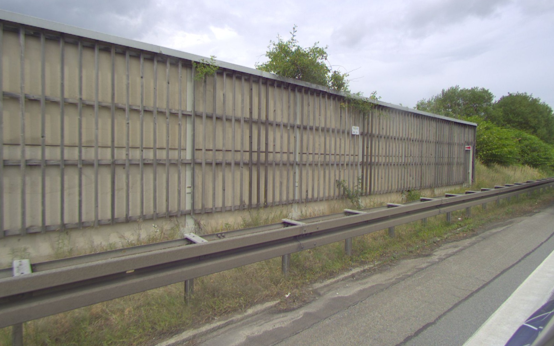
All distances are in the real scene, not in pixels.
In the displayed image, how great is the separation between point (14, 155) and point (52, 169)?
418 mm

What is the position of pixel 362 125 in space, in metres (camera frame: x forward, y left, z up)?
(8.71, -2.23, 1.21)

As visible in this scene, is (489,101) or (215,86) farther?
(489,101)

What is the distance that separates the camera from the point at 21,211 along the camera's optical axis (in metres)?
3.88

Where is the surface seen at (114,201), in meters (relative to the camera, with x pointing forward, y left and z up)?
(4.52, 2.24, -0.38)

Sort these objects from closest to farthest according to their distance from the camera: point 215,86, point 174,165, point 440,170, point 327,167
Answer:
point 174,165 → point 215,86 → point 327,167 → point 440,170

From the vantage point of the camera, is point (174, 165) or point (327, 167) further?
point (327, 167)

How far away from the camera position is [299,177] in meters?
7.19

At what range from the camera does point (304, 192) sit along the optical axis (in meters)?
7.35

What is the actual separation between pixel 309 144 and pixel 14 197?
209 inches

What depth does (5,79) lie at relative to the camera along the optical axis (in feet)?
12.3

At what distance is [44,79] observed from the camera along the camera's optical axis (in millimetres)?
3969

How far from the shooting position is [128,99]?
4632 millimetres

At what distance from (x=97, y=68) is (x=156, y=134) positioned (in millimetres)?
1175

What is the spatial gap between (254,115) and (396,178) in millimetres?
5643

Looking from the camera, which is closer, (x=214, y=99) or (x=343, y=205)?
(x=214, y=99)

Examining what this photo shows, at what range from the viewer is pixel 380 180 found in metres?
9.44

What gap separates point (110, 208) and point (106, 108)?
1.35 metres

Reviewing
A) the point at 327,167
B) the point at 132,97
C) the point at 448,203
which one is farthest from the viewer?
the point at 327,167

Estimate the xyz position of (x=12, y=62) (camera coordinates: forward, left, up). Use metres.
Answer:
(3.77, 3.12, 1.25)

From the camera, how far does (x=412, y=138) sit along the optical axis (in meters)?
10.6

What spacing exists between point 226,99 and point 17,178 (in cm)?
322

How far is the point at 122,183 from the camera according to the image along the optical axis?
186 inches
